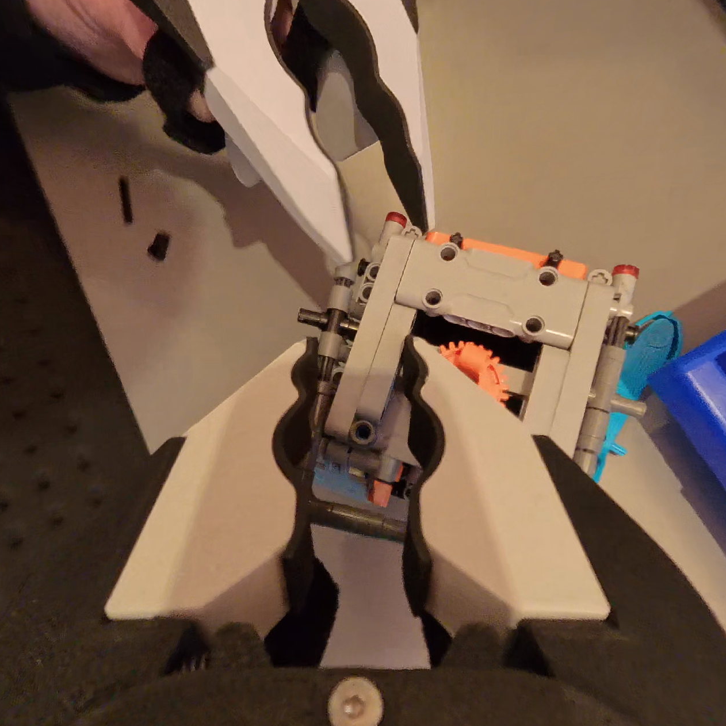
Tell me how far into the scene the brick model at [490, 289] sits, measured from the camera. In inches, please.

5.8 in

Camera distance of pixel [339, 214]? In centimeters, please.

14.8 cm

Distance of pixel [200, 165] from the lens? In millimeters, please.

299 mm

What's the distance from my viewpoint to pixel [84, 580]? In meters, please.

0.064 m

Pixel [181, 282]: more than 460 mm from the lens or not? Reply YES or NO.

NO

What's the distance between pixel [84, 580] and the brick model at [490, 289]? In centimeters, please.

12.6 cm

